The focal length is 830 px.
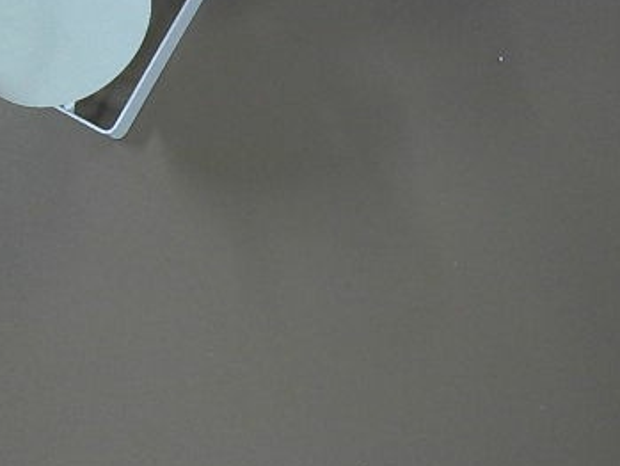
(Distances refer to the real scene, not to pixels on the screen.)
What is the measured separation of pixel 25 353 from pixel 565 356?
0.253m

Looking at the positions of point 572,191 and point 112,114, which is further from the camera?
point 112,114

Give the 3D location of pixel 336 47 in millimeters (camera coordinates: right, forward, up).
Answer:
(13, 396, 90)

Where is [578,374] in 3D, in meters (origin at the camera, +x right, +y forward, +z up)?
(0.123, 0.374, -0.065)

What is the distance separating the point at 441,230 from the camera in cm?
38.5

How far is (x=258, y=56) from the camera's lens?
400 mm

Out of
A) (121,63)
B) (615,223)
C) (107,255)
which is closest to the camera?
(121,63)

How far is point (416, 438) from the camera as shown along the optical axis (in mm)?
381

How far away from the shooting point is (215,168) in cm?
39.9

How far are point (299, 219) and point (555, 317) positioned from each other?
12.7 cm

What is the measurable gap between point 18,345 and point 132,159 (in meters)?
0.103

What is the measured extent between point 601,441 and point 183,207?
0.222m

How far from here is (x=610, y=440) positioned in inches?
14.60

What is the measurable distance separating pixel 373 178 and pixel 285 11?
0.304ft

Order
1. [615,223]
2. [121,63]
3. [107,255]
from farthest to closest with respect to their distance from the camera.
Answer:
1. [107,255]
2. [615,223]
3. [121,63]

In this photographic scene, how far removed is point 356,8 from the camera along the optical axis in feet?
1.298

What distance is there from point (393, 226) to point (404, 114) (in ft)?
0.176

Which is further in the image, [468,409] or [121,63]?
[468,409]

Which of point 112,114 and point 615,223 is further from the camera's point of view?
point 112,114

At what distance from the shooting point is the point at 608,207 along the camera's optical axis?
0.376m

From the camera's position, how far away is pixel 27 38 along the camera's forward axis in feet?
0.930

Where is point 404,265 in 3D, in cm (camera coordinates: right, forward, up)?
(4.4, 38.6, -1.5)

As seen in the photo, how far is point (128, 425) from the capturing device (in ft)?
1.302
